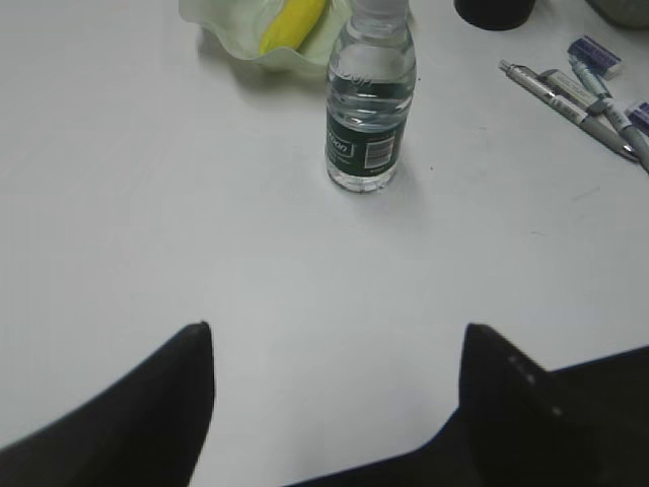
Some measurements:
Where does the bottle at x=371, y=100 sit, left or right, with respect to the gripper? It's right for the bottle at x=371, y=100.
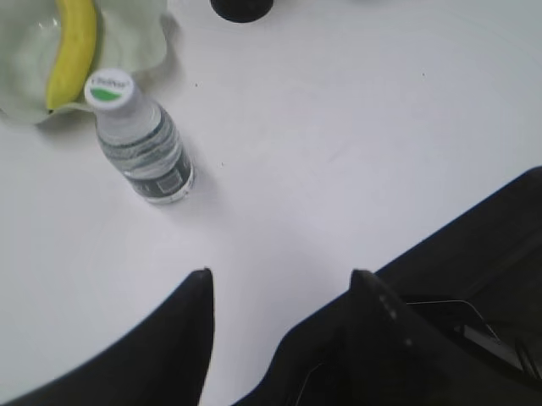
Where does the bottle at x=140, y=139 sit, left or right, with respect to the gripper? It's left for the bottle at x=140, y=139.
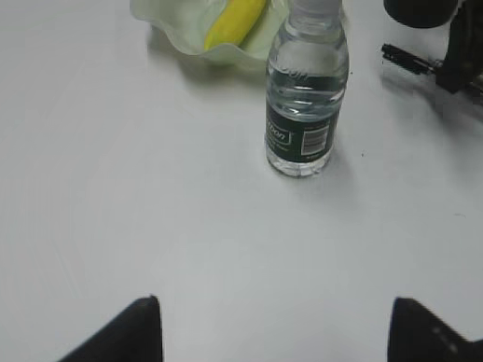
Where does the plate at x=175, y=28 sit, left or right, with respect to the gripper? It's left for the plate at x=175, y=28.
